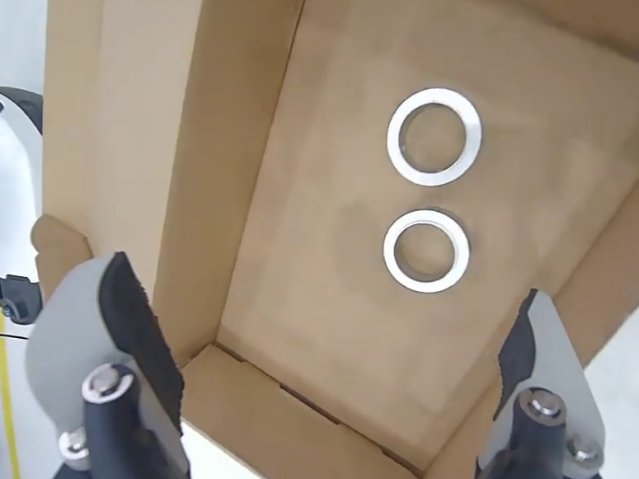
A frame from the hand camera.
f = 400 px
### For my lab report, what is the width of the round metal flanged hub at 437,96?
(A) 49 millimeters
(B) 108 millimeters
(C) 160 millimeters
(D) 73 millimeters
A

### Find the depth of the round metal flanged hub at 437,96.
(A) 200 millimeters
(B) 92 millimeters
A

